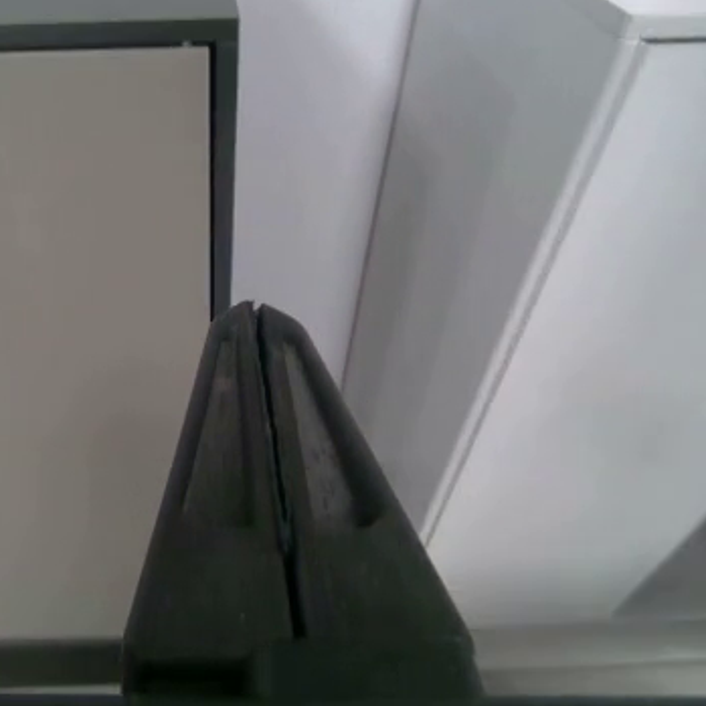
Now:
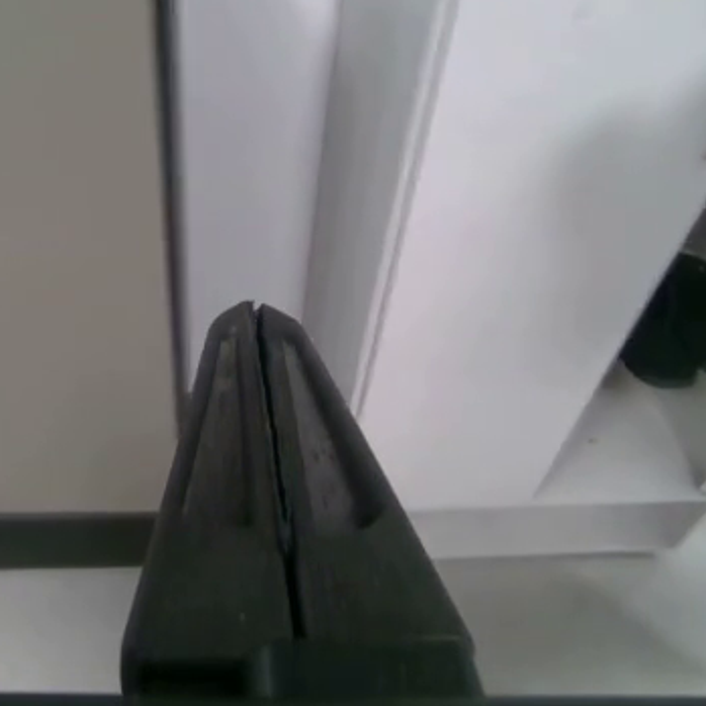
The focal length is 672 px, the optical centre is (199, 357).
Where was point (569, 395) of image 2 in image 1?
[677, 521]
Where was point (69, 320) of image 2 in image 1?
[87, 462]
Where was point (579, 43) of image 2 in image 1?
out of view
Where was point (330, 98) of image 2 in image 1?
[391, 164]
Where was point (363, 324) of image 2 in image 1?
[443, 454]
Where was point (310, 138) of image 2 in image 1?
[362, 207]
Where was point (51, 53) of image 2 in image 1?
[71, 168]
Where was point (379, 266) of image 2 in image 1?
[473, 396]
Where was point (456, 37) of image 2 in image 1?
[625, 147]
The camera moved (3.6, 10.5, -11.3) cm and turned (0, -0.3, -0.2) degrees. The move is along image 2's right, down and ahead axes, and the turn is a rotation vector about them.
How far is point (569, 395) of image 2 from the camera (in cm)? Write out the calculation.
Match in image 1: (677, 521)
Lens distortion: small
With the camera's turn undone = (677, 521) rotated by (0, 0.3, 0.2) degrees = (682, 523)
Disparity in y = 523 - 395 = 128 px
Pixels from centre = 523 - 357 = 166 px
Depth = (focal length * move down - pixels from centre * move ahead) / disparity = (672 * 10.5 - 166 * (-11.3)) / 128 = (7056 - (-1875.8)) / 128 = 8931.8 / 128 = 69.8 cm
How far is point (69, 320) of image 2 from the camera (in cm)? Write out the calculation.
Match in image 1: (87, 462)
Lens distortion: small
With the camera's turn undone = (87, 462) rotated by (0, 0.3, 0.2) degrees = (90, 462)
Disparity in y = 462 - 320 = 142 px
Pixels from centre = 462 - 357 = 105 px
Depth = (focal length * move down - pixels from centre * move ahead) / disparity = (672 * 10.5 - 105 * (-11.3)) / 142 = (7056 - (-1186.5)) / 142 = 8242.5 / 142 = 58.0 cm
